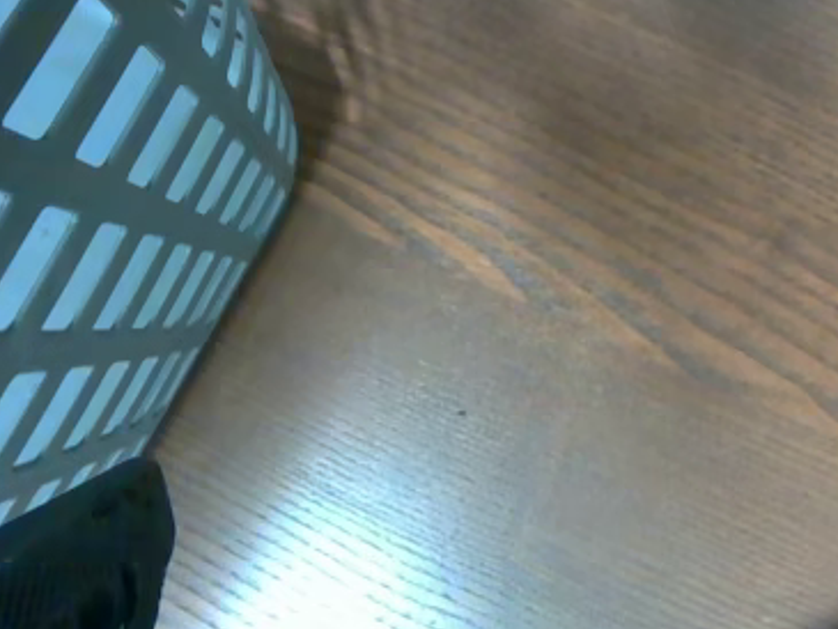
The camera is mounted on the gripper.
Horizontal and vertical move so the jaws point at the grey basket @ [37, 129] (centimeters)?
8.1 centimetres left, 3.4 centimetres up.
how far is the grey basket @ [37, 129] in front of gripper along the direction its pointing
[centimeters]
4.9 centimetres.
